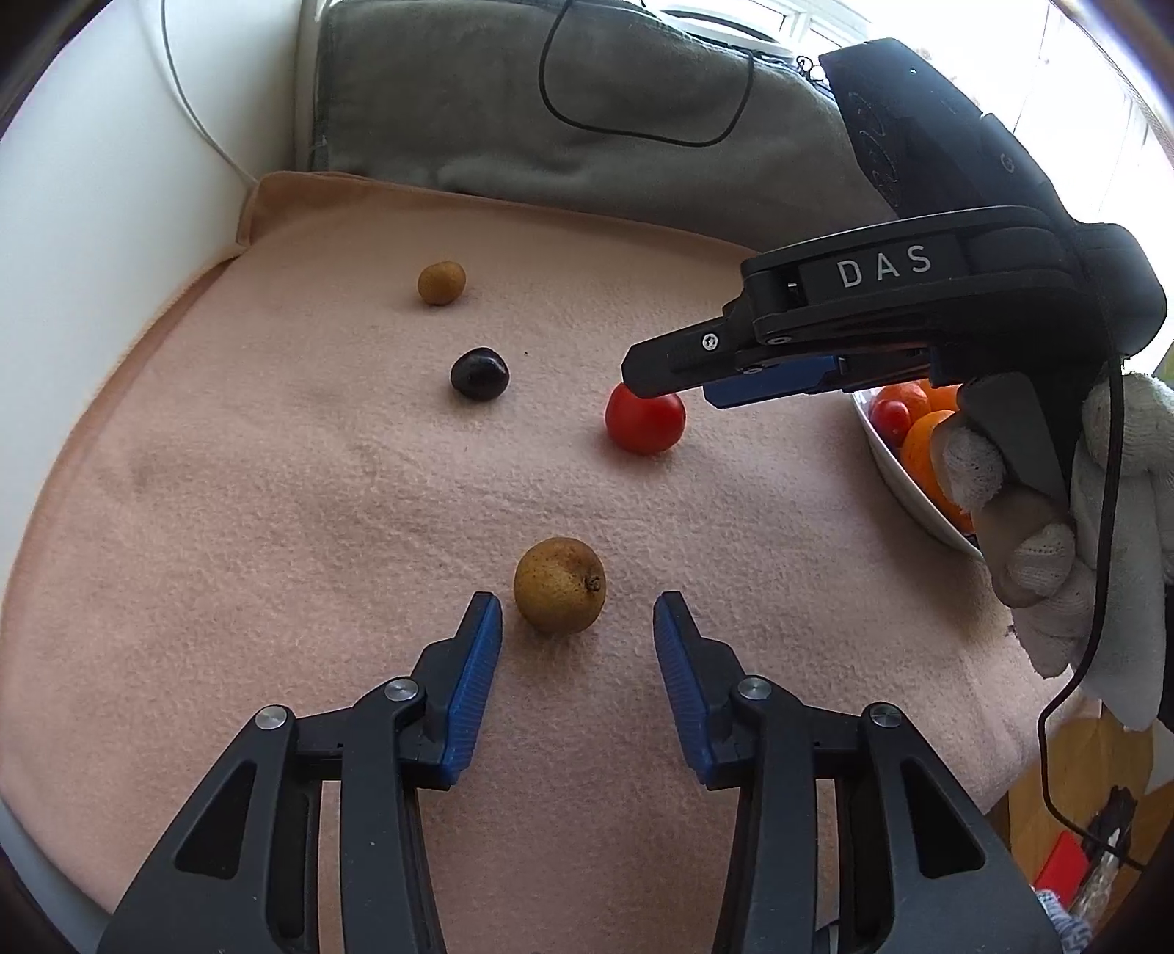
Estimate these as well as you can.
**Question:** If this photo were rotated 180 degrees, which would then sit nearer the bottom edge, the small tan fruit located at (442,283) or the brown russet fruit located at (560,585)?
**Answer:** the small tan fruit

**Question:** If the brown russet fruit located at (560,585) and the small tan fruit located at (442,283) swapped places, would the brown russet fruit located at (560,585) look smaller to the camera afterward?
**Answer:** yes

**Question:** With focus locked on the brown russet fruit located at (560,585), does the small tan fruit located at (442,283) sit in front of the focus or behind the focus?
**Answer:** behind the focus

